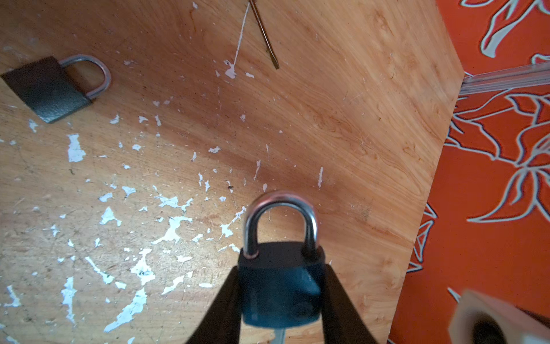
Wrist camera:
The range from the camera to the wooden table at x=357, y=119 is 0.31 metres.
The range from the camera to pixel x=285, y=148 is 0.25 metres.
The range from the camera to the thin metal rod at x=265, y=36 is 0.21 metres.
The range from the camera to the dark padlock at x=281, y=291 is 0.08 metres.
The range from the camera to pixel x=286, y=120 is 0.24 metres.
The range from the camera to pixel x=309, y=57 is 0.25 metres.
